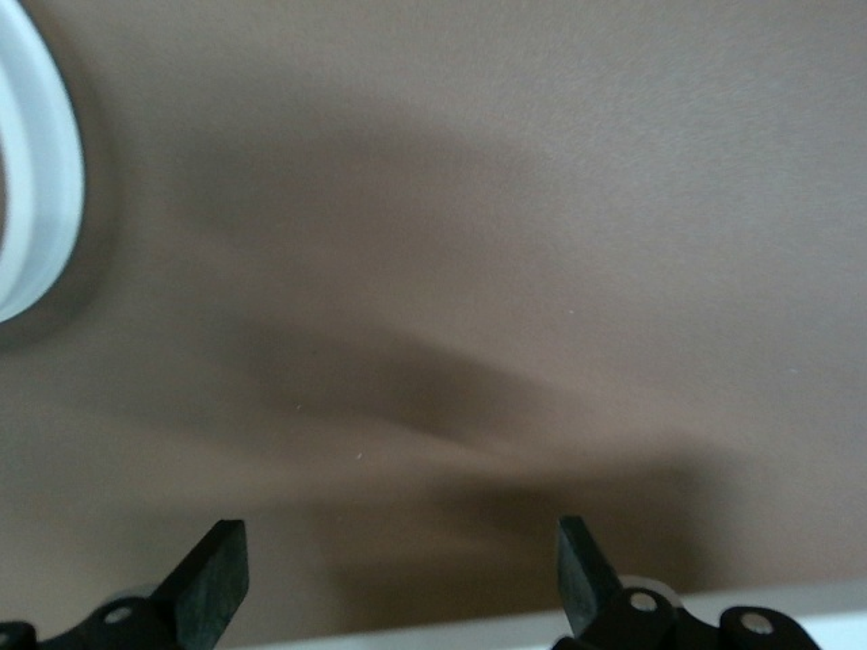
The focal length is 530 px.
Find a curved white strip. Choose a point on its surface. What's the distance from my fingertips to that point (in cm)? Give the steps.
Where the fingertips would meet: pixel (404, 529), depth ~ 16.4 cm
Curved white strip: pixel (41, 142), depth ~ 17.4 cm
Ahead = object depth - fingertip depth = 17.4 - 16.4 = 1.0 cm
Right of the fingertips ~ -12.2 cm
Down from the fingertips ~ -12.5 cm
Straight-line distance = sqrt(ahead**2 + right**2 + down**2) = sqrt(1.0**2 + (-12.2)**2 + (-12.5)**2) = 17.5 cm
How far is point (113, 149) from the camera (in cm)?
18.9
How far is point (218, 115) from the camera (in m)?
0.183
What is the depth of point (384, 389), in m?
0.217
